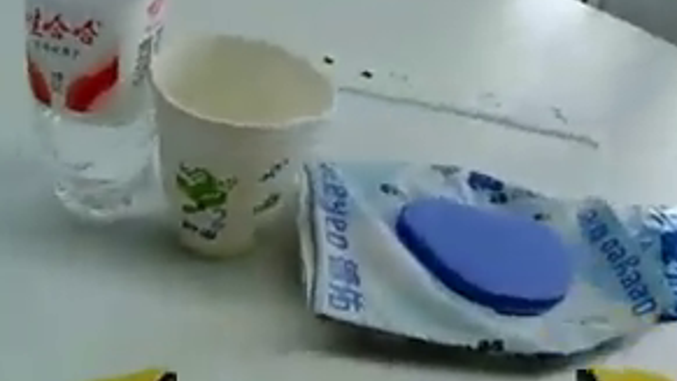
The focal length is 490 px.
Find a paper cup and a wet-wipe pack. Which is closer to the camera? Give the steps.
Paper cup: at (233, 140), depth ≈ 16.7 cm
Wet-wipe pack: at (485, 263), depth ≈ 23.6 cm
Comparison: 16.7 < 23.6
Closer to the camera: paper cup
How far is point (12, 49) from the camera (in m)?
0.278
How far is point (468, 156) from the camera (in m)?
0.347
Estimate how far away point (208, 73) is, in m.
0.199
